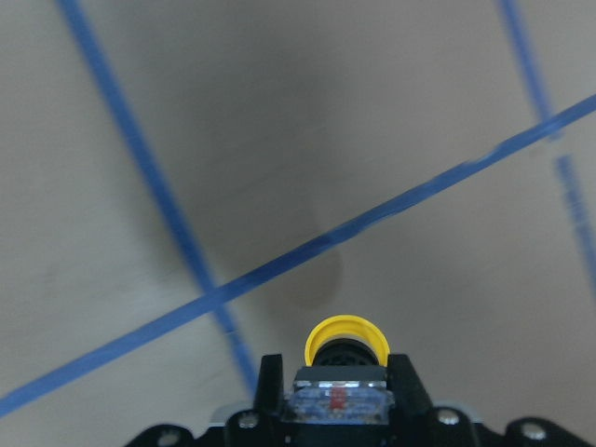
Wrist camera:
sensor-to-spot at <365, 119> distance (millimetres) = 284
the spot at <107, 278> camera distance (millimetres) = 242
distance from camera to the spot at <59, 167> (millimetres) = 232
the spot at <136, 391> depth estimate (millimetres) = 249
